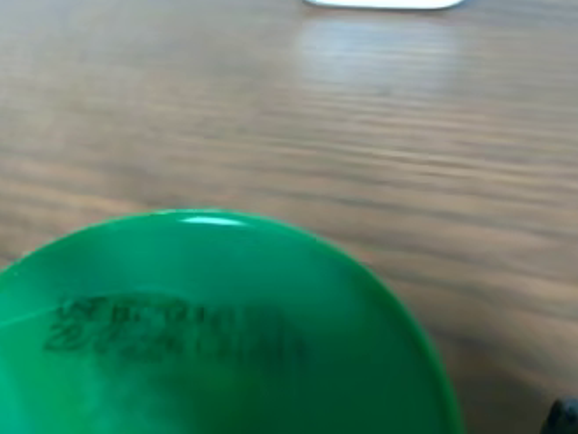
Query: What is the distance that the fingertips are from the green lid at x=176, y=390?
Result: The green lid at x=176, y=390 is 2.9 cm away.
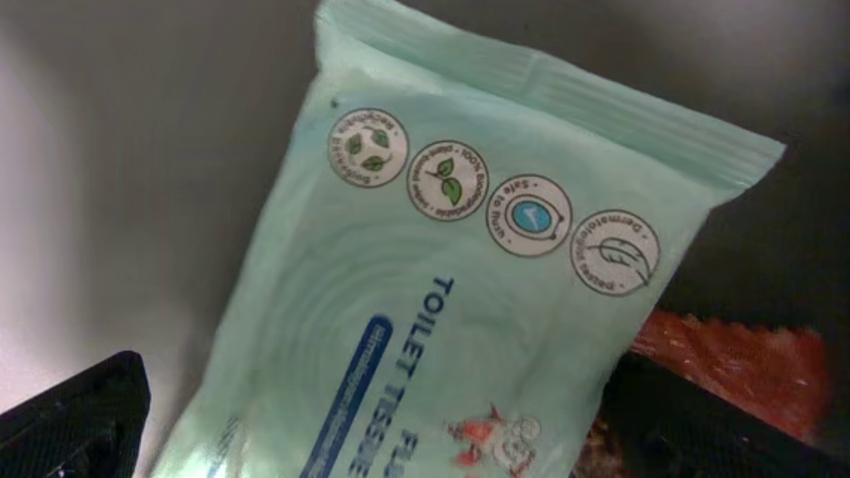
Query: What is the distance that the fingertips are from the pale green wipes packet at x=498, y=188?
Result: The pale green wipes packet at x=498, y=188 is 4.5 cm away.
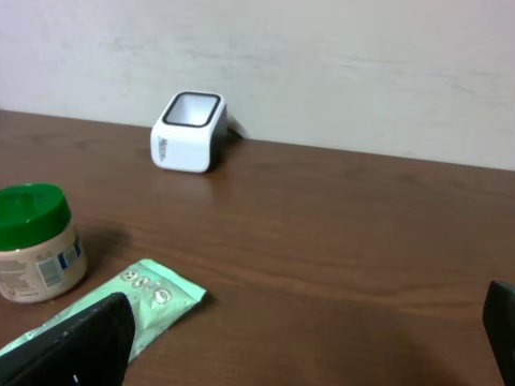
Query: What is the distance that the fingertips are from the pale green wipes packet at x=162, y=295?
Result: The pale green wipes packet at x=162, y=295 is 23.0 cm away.
